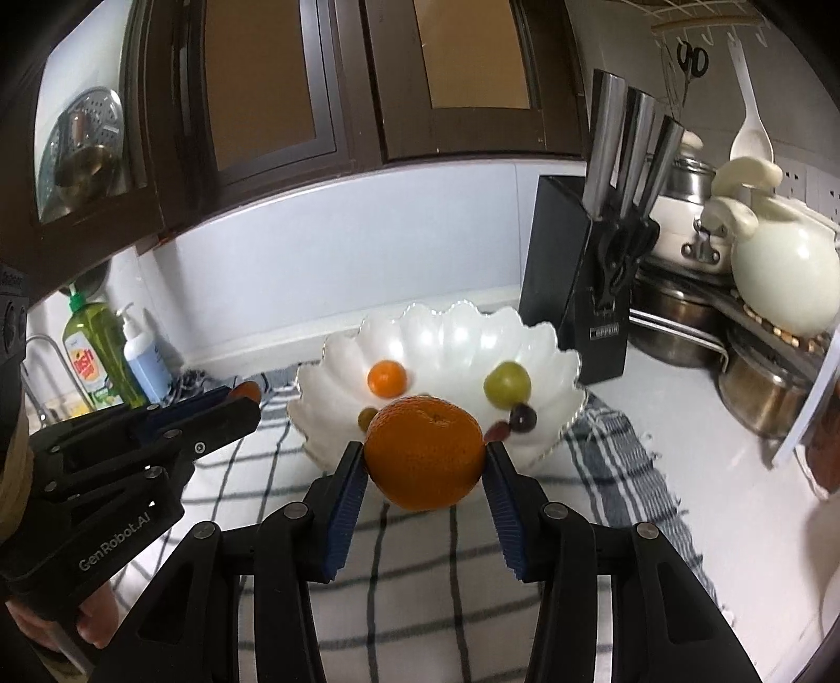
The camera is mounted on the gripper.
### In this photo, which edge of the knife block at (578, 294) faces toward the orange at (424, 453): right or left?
left

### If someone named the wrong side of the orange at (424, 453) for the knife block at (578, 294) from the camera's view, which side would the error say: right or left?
left

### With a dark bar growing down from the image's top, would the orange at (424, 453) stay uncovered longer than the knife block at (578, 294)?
yes

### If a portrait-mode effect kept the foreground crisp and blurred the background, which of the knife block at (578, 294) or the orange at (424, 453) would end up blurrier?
the knife block

